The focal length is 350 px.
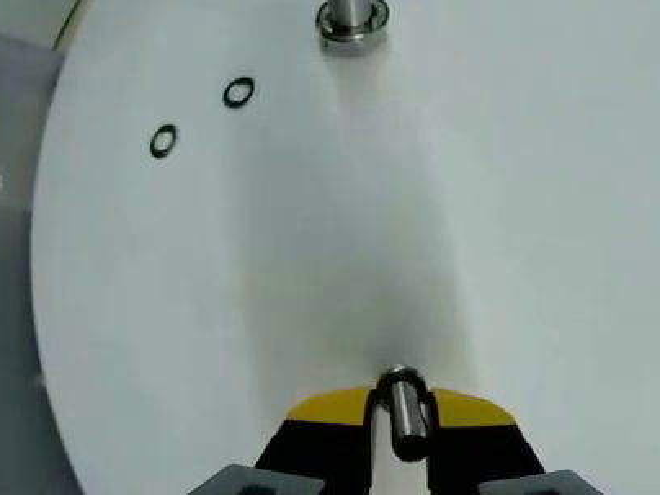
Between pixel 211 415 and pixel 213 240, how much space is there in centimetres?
8.0

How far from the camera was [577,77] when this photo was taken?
0.448ft

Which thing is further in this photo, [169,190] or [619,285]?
[169,190]

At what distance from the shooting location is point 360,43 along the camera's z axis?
144 mm

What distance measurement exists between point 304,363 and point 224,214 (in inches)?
2.91

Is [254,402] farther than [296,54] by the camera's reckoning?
No

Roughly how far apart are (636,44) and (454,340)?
0.233 metres

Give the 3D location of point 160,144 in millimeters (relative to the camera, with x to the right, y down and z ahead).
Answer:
(-94, -54, 167)

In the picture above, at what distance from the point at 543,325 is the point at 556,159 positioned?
0.256ft

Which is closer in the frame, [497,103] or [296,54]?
[497,103]

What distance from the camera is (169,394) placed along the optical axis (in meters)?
0.145

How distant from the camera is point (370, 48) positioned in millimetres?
156

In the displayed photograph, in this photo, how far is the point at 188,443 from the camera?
140 mm

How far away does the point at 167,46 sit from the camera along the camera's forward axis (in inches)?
7.14

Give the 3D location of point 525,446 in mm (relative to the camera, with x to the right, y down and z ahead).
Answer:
(44, 49, 63)

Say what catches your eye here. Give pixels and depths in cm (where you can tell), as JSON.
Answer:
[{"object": "washers", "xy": [165, 139], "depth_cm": 16.6}, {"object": "small bolt", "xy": [404, 414]}]

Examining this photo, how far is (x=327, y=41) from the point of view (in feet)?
0.528

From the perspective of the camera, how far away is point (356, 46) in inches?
5.92
